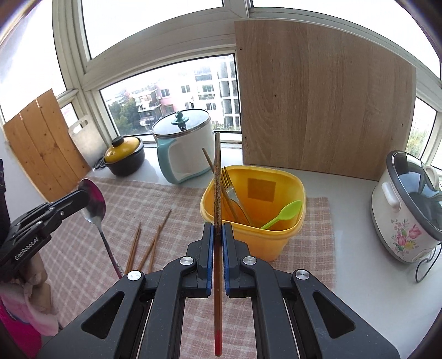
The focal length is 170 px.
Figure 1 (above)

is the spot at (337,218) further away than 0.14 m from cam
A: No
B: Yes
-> B
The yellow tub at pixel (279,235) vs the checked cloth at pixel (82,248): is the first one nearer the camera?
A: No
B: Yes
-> B
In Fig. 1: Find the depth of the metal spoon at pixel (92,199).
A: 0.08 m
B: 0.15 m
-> B
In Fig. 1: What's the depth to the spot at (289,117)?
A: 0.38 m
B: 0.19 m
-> A
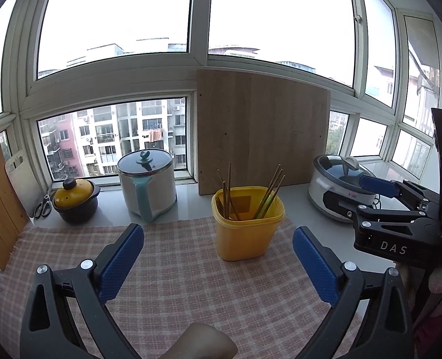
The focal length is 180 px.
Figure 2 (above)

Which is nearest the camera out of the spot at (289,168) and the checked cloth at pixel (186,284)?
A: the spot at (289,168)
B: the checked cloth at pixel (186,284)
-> B
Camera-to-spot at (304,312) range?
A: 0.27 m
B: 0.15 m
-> A
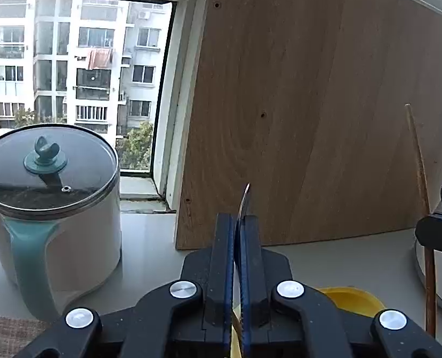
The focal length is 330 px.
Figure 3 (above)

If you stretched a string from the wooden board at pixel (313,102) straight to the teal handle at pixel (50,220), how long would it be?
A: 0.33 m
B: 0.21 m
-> A
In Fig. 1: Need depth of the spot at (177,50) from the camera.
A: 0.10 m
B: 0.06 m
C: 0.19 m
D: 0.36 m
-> D
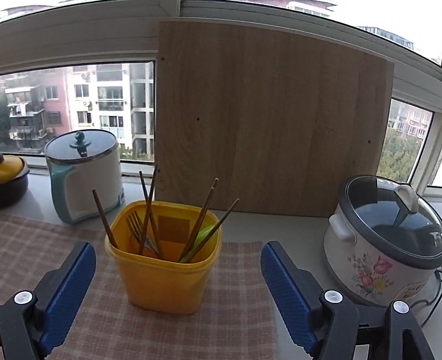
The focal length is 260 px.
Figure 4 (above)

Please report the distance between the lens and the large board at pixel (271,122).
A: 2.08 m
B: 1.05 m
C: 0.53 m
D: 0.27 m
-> C
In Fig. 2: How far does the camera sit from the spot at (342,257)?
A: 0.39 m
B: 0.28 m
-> A
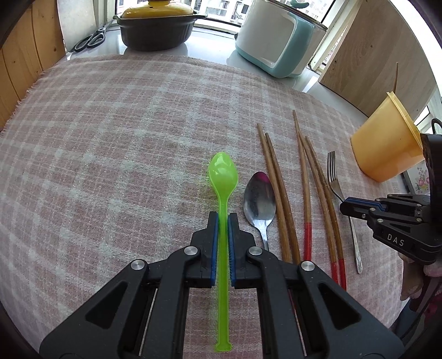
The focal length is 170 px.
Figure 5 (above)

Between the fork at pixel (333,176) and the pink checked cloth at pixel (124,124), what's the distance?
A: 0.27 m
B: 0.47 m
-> A
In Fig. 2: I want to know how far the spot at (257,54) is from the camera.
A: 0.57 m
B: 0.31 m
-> A
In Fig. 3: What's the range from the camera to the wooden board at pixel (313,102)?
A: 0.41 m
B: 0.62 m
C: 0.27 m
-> A
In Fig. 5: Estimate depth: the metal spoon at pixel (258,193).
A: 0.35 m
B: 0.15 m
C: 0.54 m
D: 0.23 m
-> B
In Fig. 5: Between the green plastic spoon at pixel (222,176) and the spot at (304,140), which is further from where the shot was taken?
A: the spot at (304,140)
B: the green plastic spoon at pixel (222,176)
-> A
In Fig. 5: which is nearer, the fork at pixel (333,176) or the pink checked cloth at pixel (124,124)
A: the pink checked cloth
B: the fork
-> A
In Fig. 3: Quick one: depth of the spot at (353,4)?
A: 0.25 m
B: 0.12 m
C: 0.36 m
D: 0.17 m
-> C
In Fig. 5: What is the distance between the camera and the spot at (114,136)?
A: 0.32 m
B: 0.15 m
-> B
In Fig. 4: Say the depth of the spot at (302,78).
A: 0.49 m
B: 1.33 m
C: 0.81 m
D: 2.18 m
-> A
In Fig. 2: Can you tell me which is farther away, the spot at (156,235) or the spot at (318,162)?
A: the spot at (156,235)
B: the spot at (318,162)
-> B
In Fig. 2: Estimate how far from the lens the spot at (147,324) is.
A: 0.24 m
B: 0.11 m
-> A
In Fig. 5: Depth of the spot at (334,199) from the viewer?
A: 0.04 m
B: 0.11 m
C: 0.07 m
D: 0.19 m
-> D
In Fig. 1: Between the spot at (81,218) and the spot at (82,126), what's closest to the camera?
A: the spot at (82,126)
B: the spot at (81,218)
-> B
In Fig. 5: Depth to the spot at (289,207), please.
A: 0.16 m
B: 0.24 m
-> A
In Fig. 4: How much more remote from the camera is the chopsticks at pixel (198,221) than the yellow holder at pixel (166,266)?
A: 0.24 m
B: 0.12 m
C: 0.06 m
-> C
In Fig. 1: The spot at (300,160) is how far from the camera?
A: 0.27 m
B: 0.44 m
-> B
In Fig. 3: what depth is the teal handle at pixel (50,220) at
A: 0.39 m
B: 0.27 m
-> B
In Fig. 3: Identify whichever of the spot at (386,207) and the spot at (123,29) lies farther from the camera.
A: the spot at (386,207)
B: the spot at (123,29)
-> A
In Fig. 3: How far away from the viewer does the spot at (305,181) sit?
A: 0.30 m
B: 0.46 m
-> B
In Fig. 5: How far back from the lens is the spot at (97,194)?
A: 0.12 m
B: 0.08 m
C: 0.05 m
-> A
